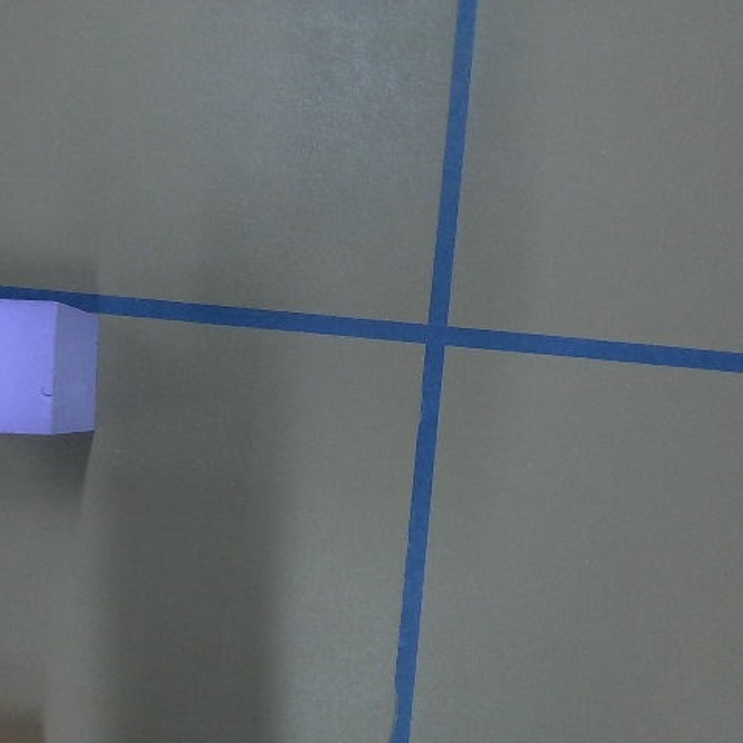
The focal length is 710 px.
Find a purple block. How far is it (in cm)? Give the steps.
Position in the image: (8, 364)
Endpoints: (6, 432), (11, 301)
Size in pixels = sqrt((11 - 6)^2 + (432 - 301)^2) = 131 px
Actual size ≈ 5.9 cm
Depth = focal length * actual size / size in pixels = 710 * 5.9 / 131 = 32.0 cm
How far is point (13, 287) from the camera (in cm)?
38.3
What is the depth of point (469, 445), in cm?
37.3
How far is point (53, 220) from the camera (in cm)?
38.4
